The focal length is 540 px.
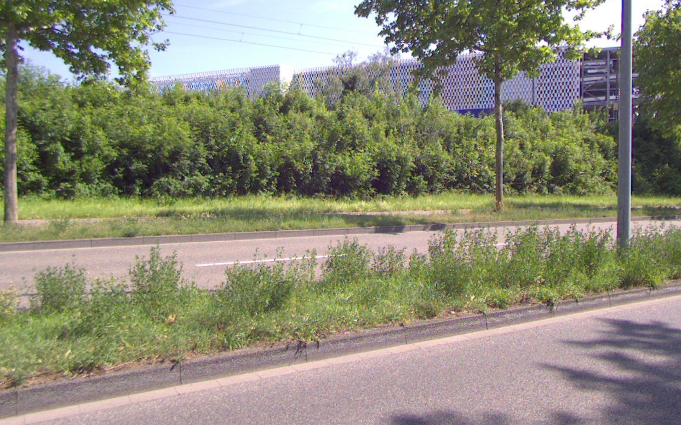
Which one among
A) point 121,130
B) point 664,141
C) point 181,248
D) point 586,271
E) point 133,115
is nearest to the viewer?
point 586,271

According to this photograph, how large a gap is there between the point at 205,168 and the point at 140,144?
310 centimetres

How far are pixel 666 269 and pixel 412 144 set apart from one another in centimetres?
2462

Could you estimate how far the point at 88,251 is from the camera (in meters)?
9.68

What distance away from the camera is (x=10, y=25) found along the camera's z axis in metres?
11.9

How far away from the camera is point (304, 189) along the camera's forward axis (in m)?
27.2

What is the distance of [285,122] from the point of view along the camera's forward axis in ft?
97.7

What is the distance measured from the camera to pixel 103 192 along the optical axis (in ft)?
73.8

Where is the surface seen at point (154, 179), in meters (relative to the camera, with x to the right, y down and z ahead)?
(-8.05, -1.40, 23.29)

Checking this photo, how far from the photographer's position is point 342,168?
90.4ft

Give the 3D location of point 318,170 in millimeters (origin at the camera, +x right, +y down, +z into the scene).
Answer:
(-1153, -2074, 27814)

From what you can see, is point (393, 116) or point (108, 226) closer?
point (108, 226)

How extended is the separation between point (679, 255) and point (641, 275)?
4.00 feet

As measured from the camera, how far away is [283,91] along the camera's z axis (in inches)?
1318

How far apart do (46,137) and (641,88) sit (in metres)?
28.1

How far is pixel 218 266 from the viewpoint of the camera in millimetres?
8448

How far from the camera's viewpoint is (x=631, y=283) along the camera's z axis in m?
6.83

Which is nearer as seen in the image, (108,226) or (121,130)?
(108,226)

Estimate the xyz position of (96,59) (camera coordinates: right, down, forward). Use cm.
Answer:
(-611, -369, 1330)

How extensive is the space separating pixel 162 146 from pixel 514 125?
83.4 feet

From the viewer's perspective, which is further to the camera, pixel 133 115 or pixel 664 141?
pixel 664 141

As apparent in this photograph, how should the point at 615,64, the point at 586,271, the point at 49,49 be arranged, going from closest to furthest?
the point at 586,271 < the point at 615,64 < the point at 49,49

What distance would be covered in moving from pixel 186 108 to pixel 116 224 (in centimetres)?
1877
